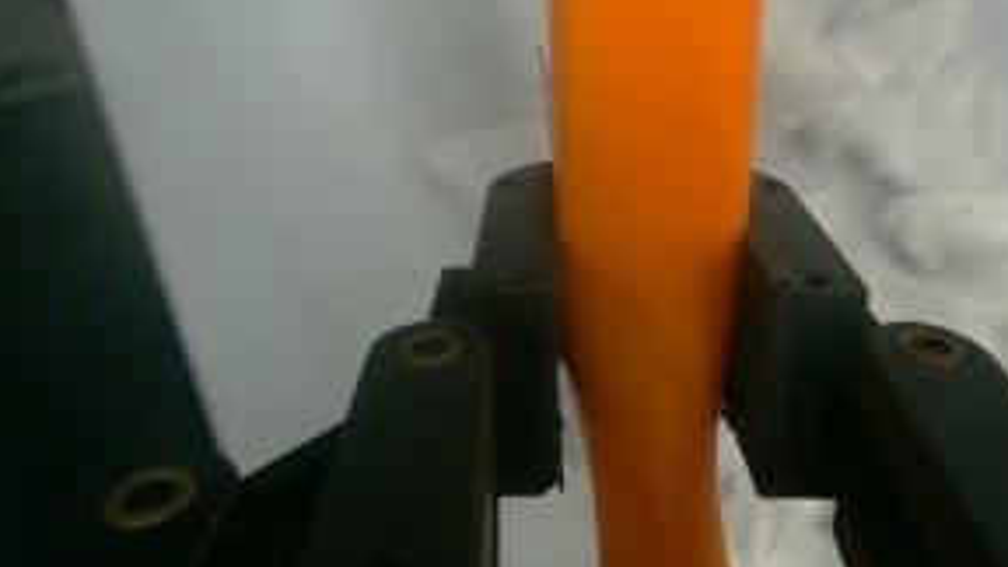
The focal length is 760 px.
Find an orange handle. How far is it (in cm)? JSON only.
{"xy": [659, 117], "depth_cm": 8.0}
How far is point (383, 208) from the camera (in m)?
0.22
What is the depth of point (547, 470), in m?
0.08
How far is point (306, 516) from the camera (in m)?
0.07
